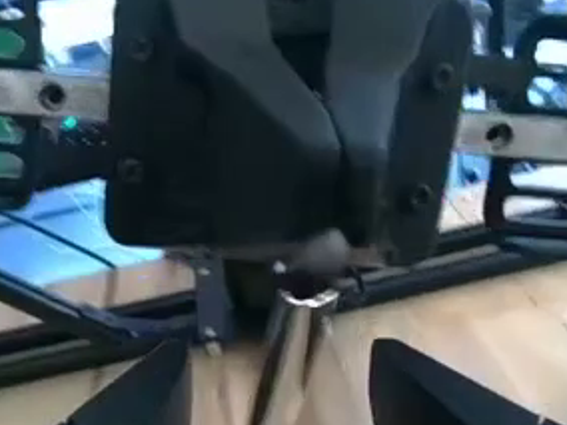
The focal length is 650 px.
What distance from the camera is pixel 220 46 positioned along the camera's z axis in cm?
11.5

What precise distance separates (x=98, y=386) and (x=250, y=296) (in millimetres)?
166

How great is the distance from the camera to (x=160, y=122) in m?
0.132

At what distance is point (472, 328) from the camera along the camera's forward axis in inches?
22.83

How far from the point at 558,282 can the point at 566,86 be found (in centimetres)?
49.7

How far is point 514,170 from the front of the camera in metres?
0.170

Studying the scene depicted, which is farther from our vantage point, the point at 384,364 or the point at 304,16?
the point at 304,16

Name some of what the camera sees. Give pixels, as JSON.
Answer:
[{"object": "brush", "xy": [264, 400]}]

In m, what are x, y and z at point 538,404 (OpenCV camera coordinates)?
(0.190, 0.144, 0.494)

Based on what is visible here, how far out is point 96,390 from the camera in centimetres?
58.0

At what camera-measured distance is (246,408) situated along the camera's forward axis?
53.3 cm

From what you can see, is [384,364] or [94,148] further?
[94,148]

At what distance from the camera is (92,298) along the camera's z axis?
27.80 inches

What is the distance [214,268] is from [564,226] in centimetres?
55.2

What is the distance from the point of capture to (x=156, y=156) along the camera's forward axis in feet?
0.434

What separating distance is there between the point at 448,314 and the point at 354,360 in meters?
0.102

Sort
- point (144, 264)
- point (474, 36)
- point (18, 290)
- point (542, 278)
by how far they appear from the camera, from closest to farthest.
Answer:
point (474, 36), point (18, 290), point (542, 278), point (144, 264)

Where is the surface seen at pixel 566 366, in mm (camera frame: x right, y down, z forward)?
(221, 122, 522)
